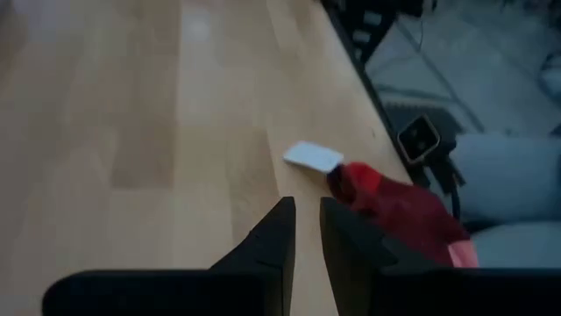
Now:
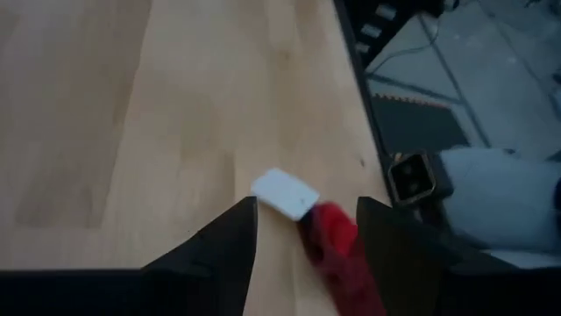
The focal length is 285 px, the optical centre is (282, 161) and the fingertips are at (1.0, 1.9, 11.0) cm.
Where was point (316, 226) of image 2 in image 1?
[345, 176]
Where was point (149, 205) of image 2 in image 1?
[207, 170]
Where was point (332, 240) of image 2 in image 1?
[361, 184]
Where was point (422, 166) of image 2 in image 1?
[427, 127]
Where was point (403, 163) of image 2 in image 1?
[409, 128]
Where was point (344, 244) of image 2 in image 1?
[372, 186]
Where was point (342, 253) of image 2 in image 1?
[371, 191]
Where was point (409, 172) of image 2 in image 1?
[415, 134]
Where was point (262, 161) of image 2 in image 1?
[290, 137]
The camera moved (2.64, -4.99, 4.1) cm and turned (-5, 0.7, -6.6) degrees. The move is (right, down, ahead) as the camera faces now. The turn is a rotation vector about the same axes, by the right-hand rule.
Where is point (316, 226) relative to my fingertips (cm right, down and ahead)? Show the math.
Match in image 1: (345, 176)
Lens distortion: small
With the camera's turn undone = (345, 176) rotated by (5, -0.7, 6.6) degrees = (341, 158)
Shift in y = 158 - 226 = -68 px
Pixels from centre = 158 - 161 = -3 px
Depth = (focal length · move down - pixels from centre · move ahead) / shift = (285 · (-4.99) - (-3) · 4.1) / (-68) = (-1422.15 - (-12.3)) / (-68) = -1409.85 / (-68) = 20.7 cm
Right of the camera = (x - centre x) · depth / focal length = (316 - 282) · 20.7 / 285 = 2.5 cm
Down from the camera = (y - centre y) · depth / focal length = (226 - 161) · 20.7 / 285 = 4.7 cm
Offset = (right, down, depth) - fingertips = (2.5, 4.7, 20.7) - (1.0, 1.9, 11.0) = (1.5, 2.8, 9.7) cm
Between the fingers? no
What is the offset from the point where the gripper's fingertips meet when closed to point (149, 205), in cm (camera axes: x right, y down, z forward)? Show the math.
Match in image 1: (207, 170)
Lens distortion: small
With the camera's turn undone = (207, 170) rotated by (5, -0.7, 6.6) degrees = (204, 136)
Shift in y = 136 - 205 = -69 px
Pixels from centre = 136 - 161 = -25 px
Depth = (focal length · move down - pixels from centre · move ahead) / shift = (285 · (-4.99) - (-25) · 4.1) / (-69) = (-1422.15 - (-102.5)) / (-69) = -1319.65 / (-69) = 19.1 cm
Right of the camera = (x - centre x) · depth / focal length = (149 - 282) · 19.1 / 285 = -8.9 cm
Down from the camera = (y - centre y) · depth / focal length = (205 - 161) · 19.1 / 285 = 2.9 cm
Offset = (right, down, depth) - fingertips = (-8.9, 2.9, 19.1) - (1.0, 1.9, 11.0) = (-9.9, 1.0, 8.1) cm
Between the fingers? no
